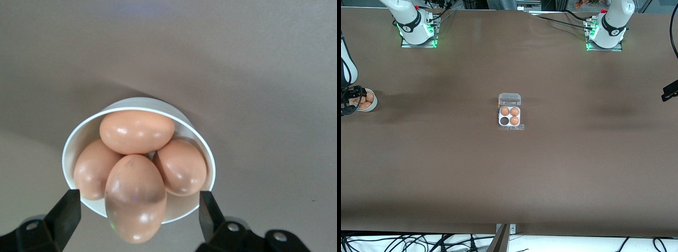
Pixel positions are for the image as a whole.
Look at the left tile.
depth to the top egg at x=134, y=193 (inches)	6
